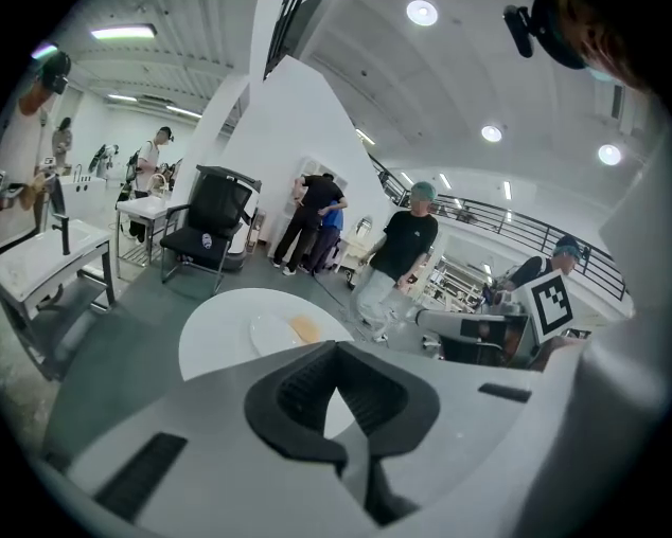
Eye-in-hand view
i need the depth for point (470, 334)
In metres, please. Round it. 0.14 metres
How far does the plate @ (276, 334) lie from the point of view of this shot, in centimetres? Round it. 41 centimetres
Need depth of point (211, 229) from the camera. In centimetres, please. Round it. 120 centimetres
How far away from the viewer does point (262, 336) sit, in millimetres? 385 millimetres
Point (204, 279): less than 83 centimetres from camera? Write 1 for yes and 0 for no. 0
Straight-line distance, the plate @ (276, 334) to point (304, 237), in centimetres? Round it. 191 centimetres
